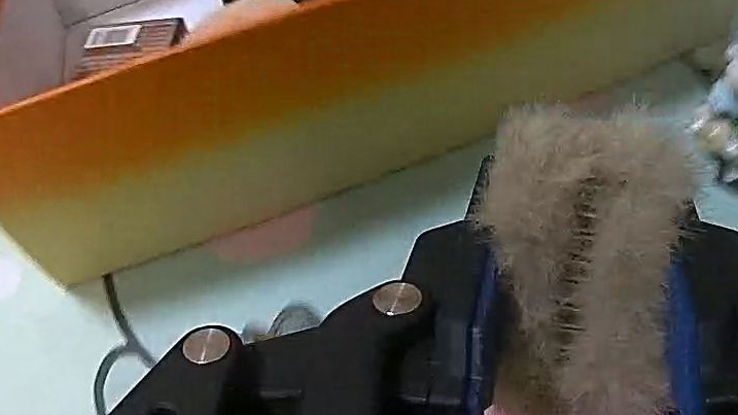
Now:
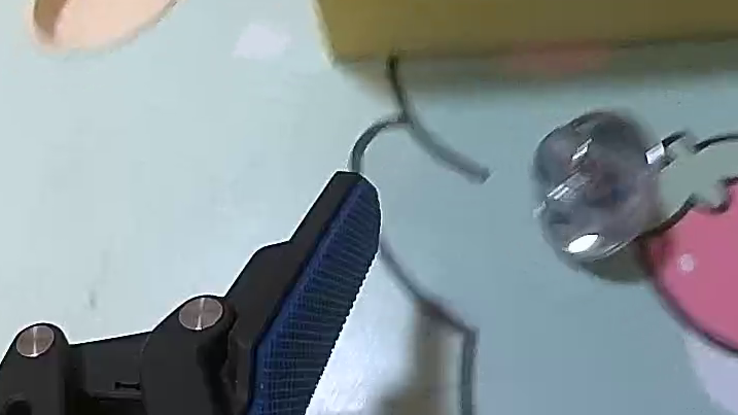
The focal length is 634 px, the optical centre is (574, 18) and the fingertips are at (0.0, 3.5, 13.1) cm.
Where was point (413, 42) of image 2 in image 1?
[120, 255]
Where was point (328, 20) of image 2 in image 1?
[34, 255]
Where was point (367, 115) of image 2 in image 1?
[100, 346]
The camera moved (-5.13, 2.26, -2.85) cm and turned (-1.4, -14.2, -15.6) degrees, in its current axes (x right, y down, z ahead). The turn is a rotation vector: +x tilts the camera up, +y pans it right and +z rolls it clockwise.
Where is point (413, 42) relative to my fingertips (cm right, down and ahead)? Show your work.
In image 1: (120, 255)
Lens distortion: too large to triangulate
Depth ≈ 18.9 cm
Right of the camera = (x − centre x) × depth / focal length = (413 − 574) × 18.9 / 634 = -4.8 cm
Down from the camera = (y − centre y) × depth / focal length = (42 − 18) × 18.9 / 634 = 0.7 cm
Offset = (right, down, depth) − fingertips = (-4.8, 0.7, 18.9) − (0.0, 3.5, 13.1) = (-4.8, -2.8, 5.8) cm
Between the fingers? no
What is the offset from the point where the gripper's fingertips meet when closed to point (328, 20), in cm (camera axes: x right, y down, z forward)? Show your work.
In image 1: (34, 255)
Lens distortion: too large to triangulate
Depth ≈ 17.6 cm
Right of the camera ≈ -7.2 cm
Down from the camera ≈ 0.1 cm
Offset = (right, down, depth) − fingertips = (-7.2, 0.1, 17.6) − (0.0, 3.5, 13.1) = (-7.2, -3.4, 4.5) cm
Between the fingers? no
